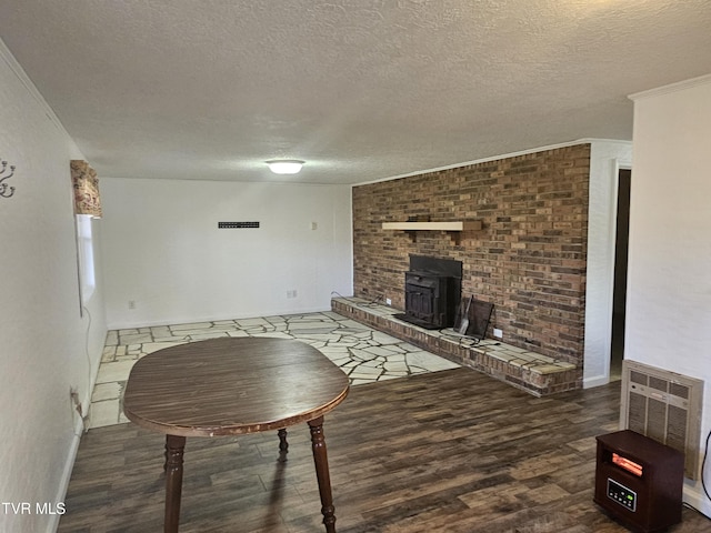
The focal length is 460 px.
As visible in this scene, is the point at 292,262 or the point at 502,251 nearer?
the point at 502,251

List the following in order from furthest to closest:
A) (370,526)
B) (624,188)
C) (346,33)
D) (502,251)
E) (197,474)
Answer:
1. (624,188)
2. (502,251)
3. (197,474)
4. (370,526)
5. (346,33)

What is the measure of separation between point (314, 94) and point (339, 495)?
212cm

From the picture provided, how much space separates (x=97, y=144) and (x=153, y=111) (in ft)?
4.76

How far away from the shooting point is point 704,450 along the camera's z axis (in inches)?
87.4

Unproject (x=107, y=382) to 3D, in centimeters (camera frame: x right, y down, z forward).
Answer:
(-229, 107, 421)

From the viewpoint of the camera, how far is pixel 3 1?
4.53ft

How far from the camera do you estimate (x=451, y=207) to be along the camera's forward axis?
17.4 feet

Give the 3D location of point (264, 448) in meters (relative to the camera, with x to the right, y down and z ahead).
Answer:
(-0.60, 1.19, 3.00)

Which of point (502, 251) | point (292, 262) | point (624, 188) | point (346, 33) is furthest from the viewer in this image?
point (292, 262)

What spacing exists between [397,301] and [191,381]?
4.63 metres

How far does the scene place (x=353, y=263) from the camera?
25.5 feet

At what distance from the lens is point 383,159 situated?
4.67m

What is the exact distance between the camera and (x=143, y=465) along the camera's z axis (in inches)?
109

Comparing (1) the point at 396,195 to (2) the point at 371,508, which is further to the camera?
(1) the point at 396,195

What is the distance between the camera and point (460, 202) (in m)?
5.15

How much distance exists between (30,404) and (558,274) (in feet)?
12.5

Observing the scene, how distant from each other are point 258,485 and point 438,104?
7.77 ft

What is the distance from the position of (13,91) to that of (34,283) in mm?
833

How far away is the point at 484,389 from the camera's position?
13.1 ft

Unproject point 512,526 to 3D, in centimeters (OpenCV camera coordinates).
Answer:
(75, 124, 218)

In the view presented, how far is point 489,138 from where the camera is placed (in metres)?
3.60

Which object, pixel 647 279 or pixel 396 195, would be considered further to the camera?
pixel 396 195
